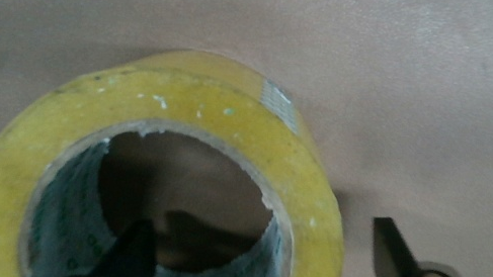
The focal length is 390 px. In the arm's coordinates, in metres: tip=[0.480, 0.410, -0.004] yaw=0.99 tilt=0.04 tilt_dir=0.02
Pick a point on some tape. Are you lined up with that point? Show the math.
Tape: at (167, 114)
Going straight down, the gripper lands at: (264, 227)
Offset right in the picture ≈ -0.023 m
Offset up in the picture ≈ 0.060 m
Picture right, in the arm's axes = (cos(yaw), sin(yaw)) = (cos(0.99), sin(0.99)) = (0.549, 0.836)
Picture up, in the arm's axes = (-sin(yaw), cos(yaw)) = (-0.836, 0.549)
Move = offset right × picture right + offset up × picture up = -0.023 × (0.549, 0.836) + 0.060 × (-0.836, 0.549) = (-0.063, 0.014) m
New position = tip + move = (0.480, 0.410) + (-0.063, 0.014) = (0.417, 0.424) m
Length of the move = √((-0.063)² + 0.014²) = 0.065 m
Lined up (within 0.02 m)? 0.065 ≥ 0.02, so no
